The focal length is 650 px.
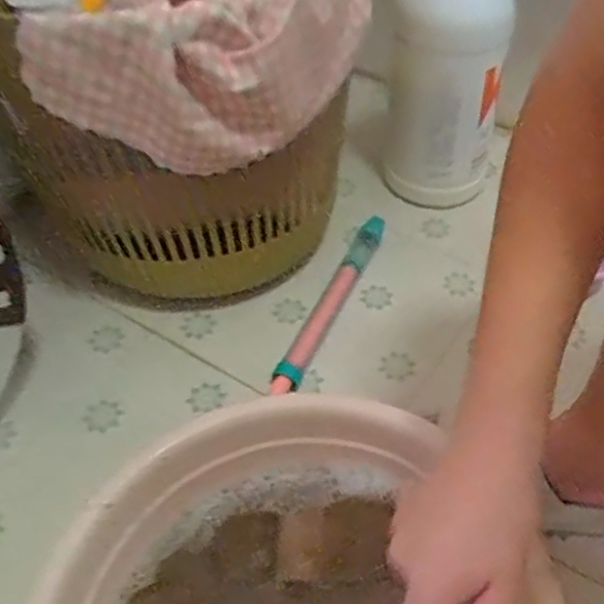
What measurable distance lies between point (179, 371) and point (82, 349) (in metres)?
0.114

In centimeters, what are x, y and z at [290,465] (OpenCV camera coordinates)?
(-0.8, 14.0, 54.7)

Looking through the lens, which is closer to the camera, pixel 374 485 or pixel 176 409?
pixel 374 485

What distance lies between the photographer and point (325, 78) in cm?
59.3

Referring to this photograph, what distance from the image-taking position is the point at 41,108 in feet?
1.796

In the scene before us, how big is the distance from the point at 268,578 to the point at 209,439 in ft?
0.389

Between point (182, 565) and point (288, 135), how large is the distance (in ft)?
1.213

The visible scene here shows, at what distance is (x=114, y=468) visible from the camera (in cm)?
66.4

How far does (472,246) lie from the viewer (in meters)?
0.823

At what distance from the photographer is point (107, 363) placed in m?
0.740

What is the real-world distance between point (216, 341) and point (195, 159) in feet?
0.811

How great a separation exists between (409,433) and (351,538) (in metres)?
0.097

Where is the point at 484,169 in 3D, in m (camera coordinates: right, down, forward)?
(0.249, -0.176, 0.864)

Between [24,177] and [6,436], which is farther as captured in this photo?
[6,436]

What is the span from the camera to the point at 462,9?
0.715m

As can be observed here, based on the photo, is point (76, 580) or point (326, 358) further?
point (326, 358)

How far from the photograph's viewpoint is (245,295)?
78.2 centimetres

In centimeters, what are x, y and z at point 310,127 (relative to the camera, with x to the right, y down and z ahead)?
(1.1, -15.8, 61.8)

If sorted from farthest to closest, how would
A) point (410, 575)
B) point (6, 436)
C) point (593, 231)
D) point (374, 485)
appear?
1. point (6, 436)
2. point (374, 485)
3. point (593, 231)
4. point (410, 575)

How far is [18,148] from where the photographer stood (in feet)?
1.920

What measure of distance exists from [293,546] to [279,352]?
0.889 ft

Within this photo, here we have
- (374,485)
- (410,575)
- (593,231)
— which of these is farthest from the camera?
(374,485)

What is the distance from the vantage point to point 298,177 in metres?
0.684
